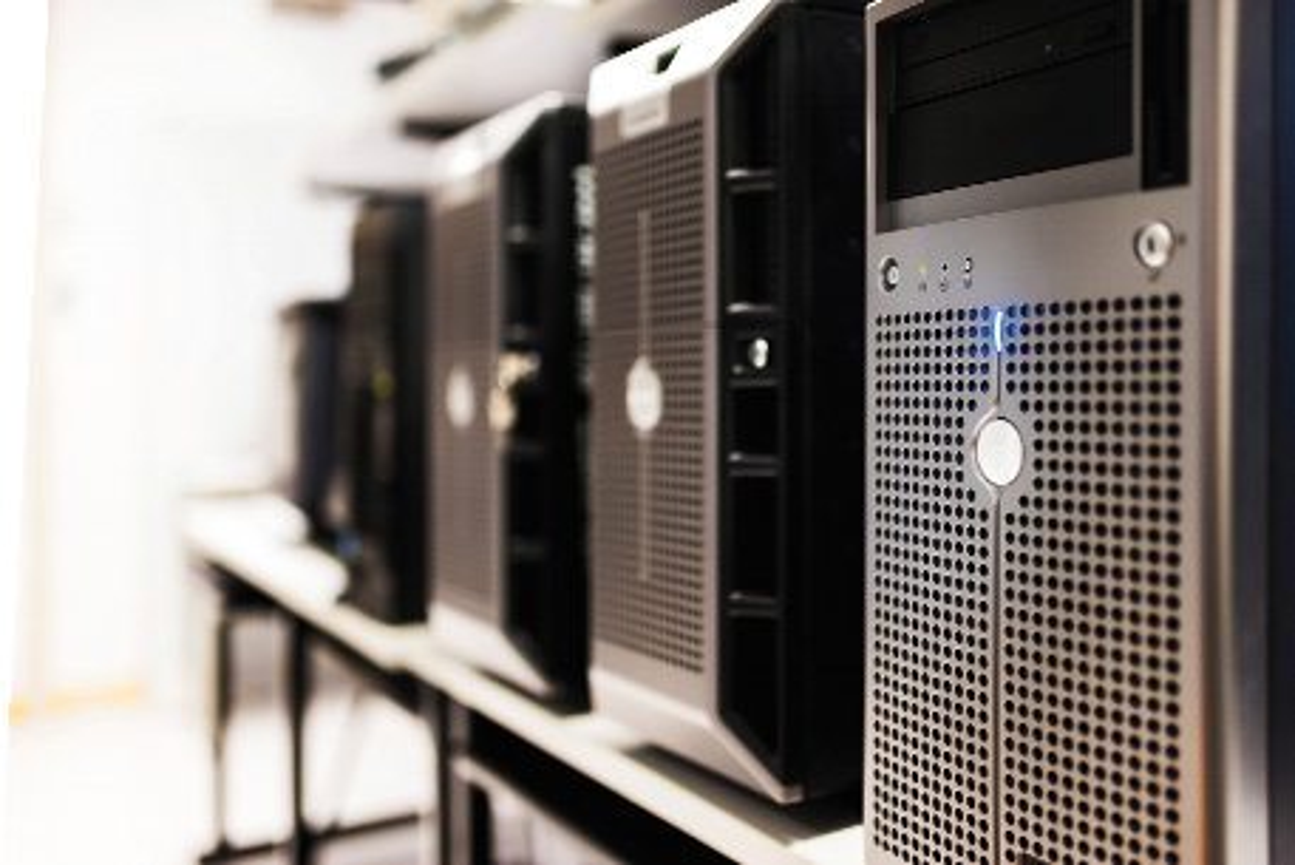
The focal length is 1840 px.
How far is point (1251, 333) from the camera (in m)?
0.849
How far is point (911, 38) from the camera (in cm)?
99.8
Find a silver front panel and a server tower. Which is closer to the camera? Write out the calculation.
Silver front panel: pixel (678, 353), depth ≈ 115.0 cm
Server tower: pixel (511, 401), depth ≈ 137.1 cm
Compare the depths: 115.0 < 137.1
Closer to the camera: silver front panel
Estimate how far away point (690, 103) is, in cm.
112.6
